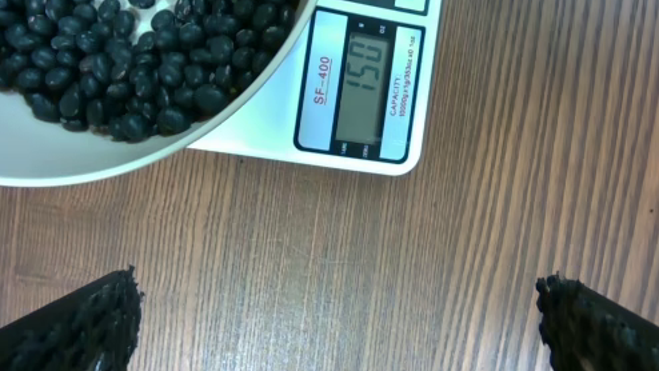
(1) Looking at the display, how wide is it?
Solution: About 0.7 inches
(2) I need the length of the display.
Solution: About 2.0 inches
